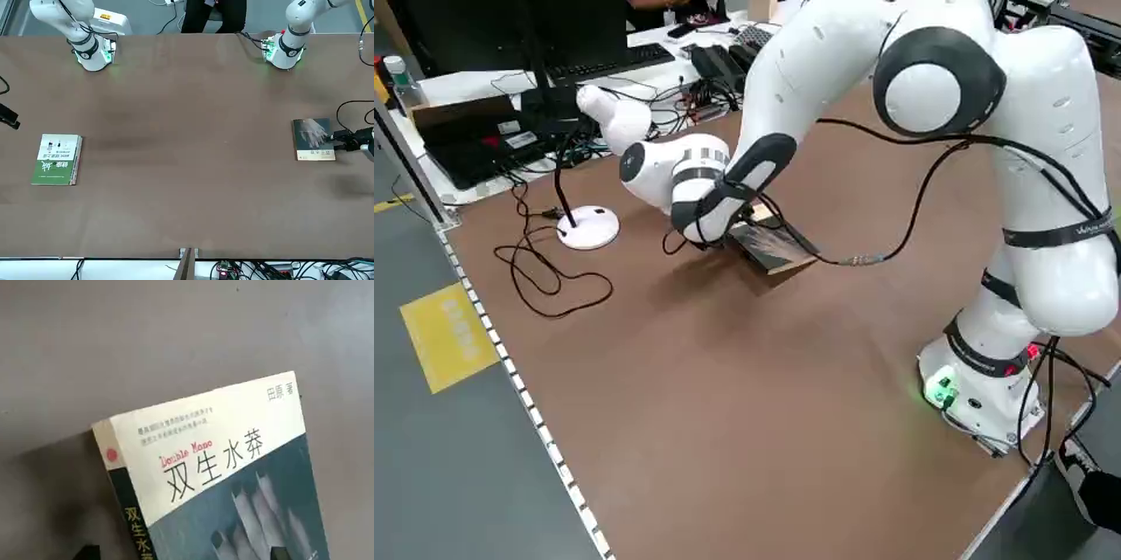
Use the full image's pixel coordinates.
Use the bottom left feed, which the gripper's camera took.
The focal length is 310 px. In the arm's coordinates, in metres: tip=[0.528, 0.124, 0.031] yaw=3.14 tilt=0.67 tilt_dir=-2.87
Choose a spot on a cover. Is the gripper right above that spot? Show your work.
Cover: pixel (218, 473)
Where the gripper would land: (187, 553)
Offset right in the picture ≈ 0.023 m
Offset up in the picture ≈ 0.040 m
Picture right, in the arm's axes = (cos(yaw), sin(yaw)) = (cos(3.14), sin(3.14)) = (-1.000, 0.002)
Picture up, in the arm's axes = (-sin(yaw), cos(yaw)) = (-0.002, -1.000)
Move = offset right × picture right + offset up × picture up = 0.023 × (-1.000, 0.002) + 0.040 × (-0.002, -1.000) = (-0.023, -0.040) m
Goal = tip + move = (0.528, 0.124) + (-0.023, -0.040) = (0.505, 0.084) m
Length of the move = √((-0.023)² + (-0.040)²) = 0.046 m
Lined up (within 0.02 m)? 0.046 ≥ 0.02, so no
